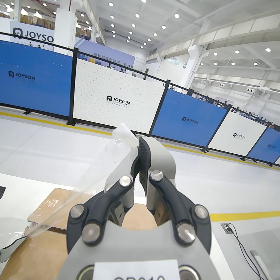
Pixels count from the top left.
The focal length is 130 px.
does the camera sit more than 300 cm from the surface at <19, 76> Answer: No.
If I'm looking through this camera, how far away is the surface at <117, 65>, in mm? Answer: Around 2006 mm.
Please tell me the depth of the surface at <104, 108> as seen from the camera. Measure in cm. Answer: 221 cm or so.
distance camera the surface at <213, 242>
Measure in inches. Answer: Somewhere near 20 in.
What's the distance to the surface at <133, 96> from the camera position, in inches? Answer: Roughly 86 in.
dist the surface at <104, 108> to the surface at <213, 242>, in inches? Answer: 85 in
